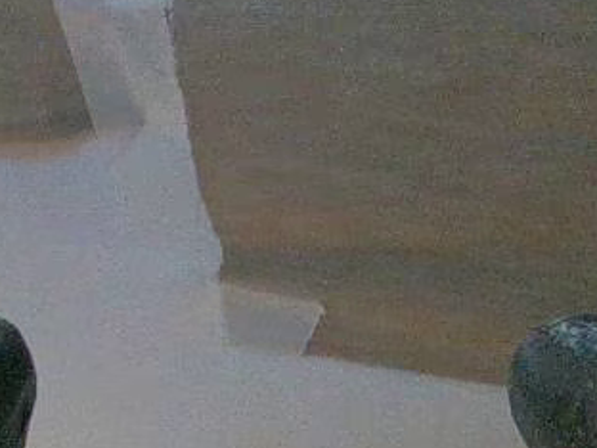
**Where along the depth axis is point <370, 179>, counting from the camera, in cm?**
Roughly 29.6cm from the viewpoint.

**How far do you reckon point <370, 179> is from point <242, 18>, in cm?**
About 7.4cm apart.

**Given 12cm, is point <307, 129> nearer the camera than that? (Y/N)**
N.

